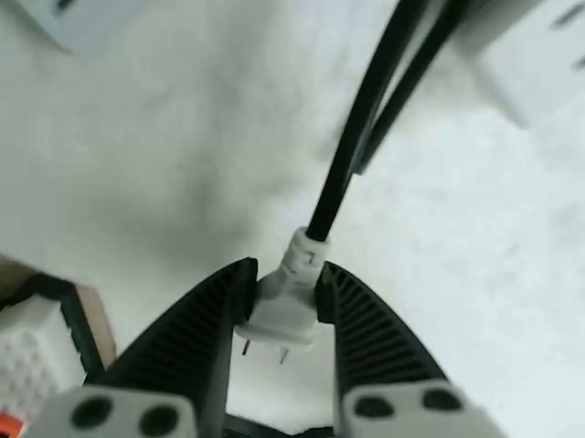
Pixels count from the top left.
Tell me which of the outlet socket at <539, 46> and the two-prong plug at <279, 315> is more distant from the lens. the two-prong plug
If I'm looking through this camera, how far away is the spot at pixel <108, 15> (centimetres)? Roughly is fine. 10cm
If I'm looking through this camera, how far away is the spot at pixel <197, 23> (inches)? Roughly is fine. 4in
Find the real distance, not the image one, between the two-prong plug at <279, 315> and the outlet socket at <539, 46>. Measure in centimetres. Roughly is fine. 10cm
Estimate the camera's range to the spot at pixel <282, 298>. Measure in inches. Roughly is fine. 5in
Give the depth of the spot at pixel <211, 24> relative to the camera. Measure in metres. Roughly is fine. 0.11m
